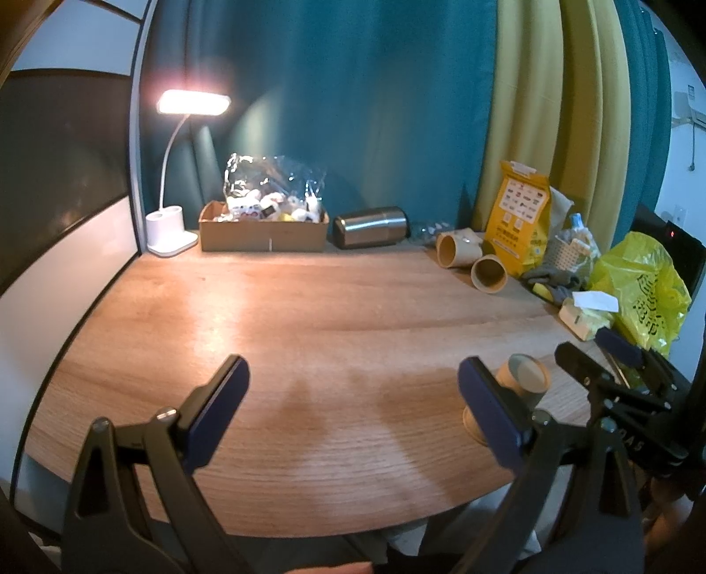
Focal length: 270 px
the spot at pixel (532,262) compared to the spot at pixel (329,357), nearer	The spot at pixel (329,357).
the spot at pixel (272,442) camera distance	20.5 cm.
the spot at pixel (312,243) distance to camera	52.8 cm.
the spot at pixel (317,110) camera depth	47.4 cm.
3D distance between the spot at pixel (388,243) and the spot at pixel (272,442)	48.8 cm.
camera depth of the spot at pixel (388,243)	60.3 cm.
